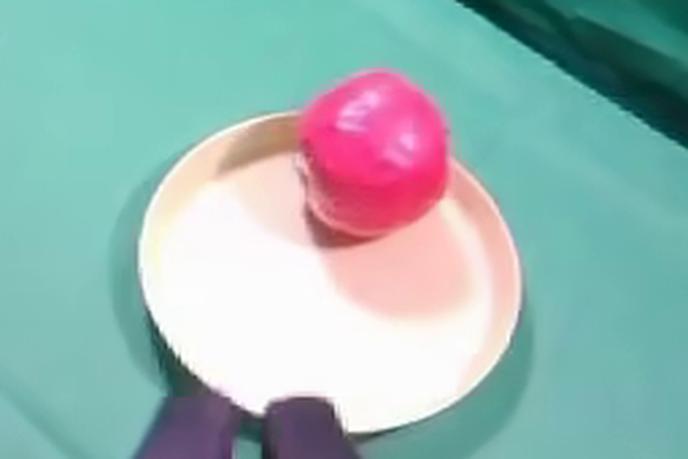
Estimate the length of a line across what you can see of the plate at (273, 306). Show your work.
Physical size ≈ 18.3 cm
Opposite edges: (144, 226), (512, 334)
Apparent size = √((512 − 144)² + (334 − 226)²) = 384 px
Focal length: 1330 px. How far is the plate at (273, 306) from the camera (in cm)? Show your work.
Distance = focal length × physical size ÷ apparent size = 1330 × 18.3 ÷ 384 = 63.4 cm
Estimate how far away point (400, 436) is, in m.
0.609
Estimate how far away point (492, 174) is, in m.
0.711
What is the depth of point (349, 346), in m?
0.634
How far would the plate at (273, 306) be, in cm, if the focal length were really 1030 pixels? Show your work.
Distance = focal length × physical size ÷ apparent size = 1030 × 18.3 ÷ 384 = 49.1 cm
